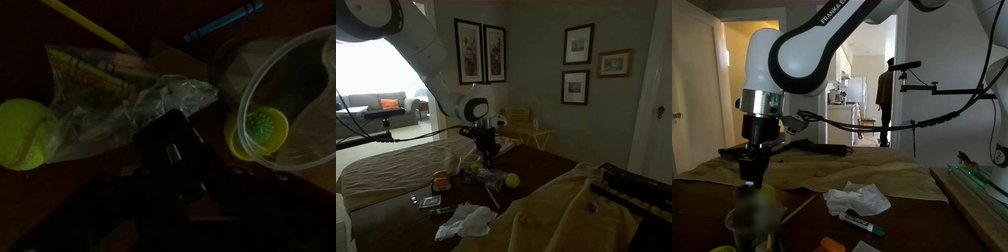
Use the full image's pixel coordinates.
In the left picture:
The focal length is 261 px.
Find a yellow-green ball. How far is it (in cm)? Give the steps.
Position in the image: (14, 135)
Edges: (10, 169), (27, 99)
Apparent size = sqrt((27 - 10)^2 + (169 - 99)^2) = 72 px
Physical size ≈ 6.0 cm
Distance from the camera = focal length * physical size / apparent size = 261 * 6.0 / 72 = 21.8 cm
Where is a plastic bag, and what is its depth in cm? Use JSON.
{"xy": [86, 127], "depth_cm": 21.1}
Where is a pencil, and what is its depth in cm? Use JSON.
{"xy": [78, 20], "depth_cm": 22.7}
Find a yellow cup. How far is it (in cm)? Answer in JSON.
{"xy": [281, 129], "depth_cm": 25.8}
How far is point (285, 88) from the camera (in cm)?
26.6
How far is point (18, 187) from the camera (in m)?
0.31
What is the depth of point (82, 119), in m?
0.21
